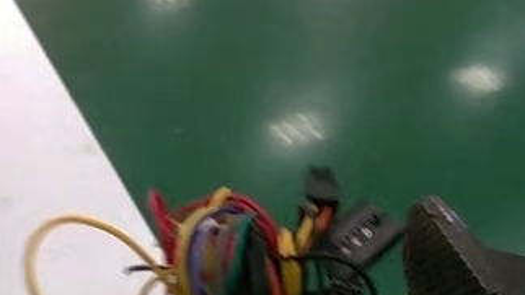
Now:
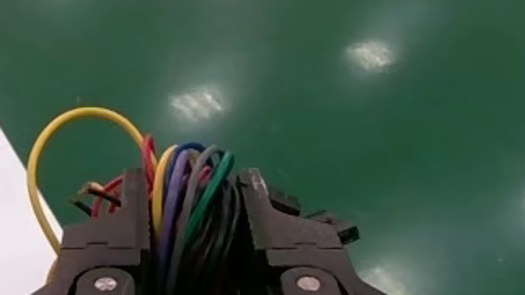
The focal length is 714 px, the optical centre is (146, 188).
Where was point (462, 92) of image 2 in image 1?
out of view
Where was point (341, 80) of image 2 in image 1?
[444, 107]
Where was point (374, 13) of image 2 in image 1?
[480, 38]
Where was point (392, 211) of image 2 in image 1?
[499, 242]
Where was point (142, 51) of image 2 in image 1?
[240, 80]
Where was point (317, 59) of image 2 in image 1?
[419, 86]
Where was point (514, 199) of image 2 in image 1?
out of view
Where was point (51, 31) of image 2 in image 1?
[151, 62]
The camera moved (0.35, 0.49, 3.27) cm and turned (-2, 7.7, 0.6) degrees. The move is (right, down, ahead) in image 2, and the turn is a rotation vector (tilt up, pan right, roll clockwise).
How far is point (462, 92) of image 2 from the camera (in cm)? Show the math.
Match in image 1: out of view, so can't triangulate
Depth ≈ 207.4 cm
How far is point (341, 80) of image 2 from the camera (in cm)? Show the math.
Match in image 1: (444, 107)
Lens distortion: small
Corrected for the turn = (444, 107) rotated by (2, -7.7, -0.6) degrees = (337, 83)
Disparity in x = 337 - 341 = -4 px, too small to triangulate
Depth ≈ 199.2 cm
